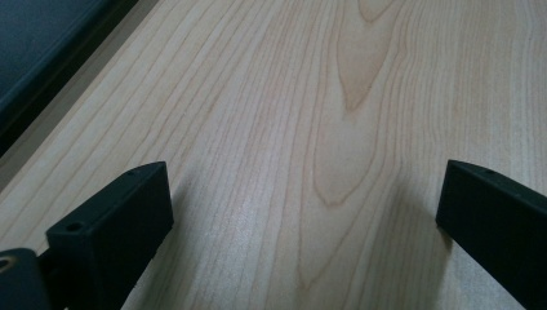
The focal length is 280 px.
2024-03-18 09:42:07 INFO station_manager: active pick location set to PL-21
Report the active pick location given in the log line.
The active pick location is PL-21.
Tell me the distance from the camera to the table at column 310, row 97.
115 mm
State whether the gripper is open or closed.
The gripper is open.
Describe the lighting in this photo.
The lighting is fairly dim, with soft shadows near the gripper's fingers.
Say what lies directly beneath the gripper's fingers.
A pale surface with a wood-grain pattern lies beneath the gripper's fingers.
